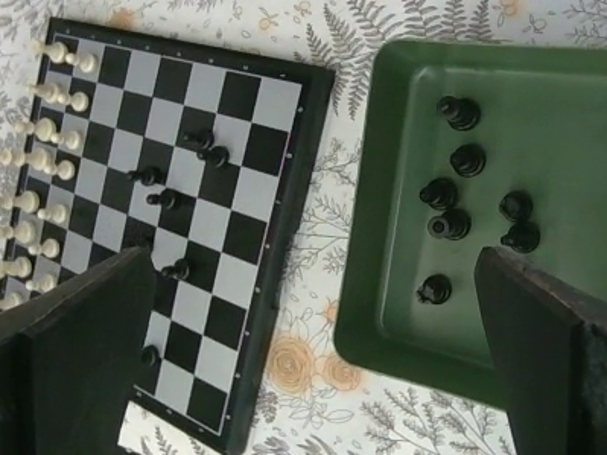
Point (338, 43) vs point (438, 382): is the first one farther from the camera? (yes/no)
Yes.
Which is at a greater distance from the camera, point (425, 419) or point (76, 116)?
Point (76, 116).
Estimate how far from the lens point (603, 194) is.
32.1cm.
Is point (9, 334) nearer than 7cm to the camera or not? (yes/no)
No.
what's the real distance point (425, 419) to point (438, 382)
6.4cm.
